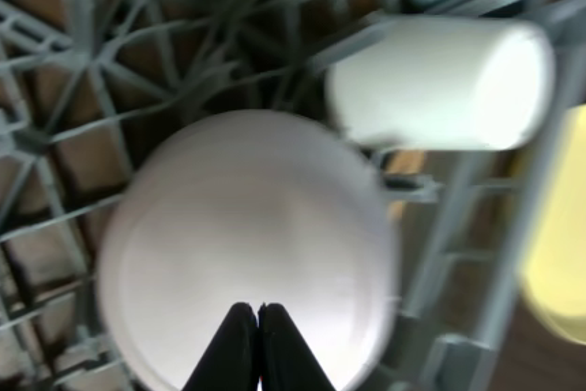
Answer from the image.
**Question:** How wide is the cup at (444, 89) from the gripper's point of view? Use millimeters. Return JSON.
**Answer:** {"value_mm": 63}

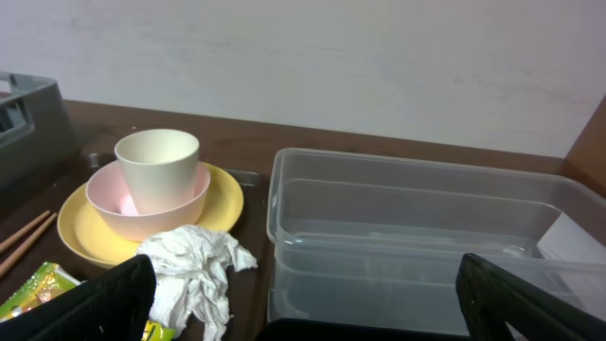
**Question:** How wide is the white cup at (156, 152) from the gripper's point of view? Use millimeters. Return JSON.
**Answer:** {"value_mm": 72}

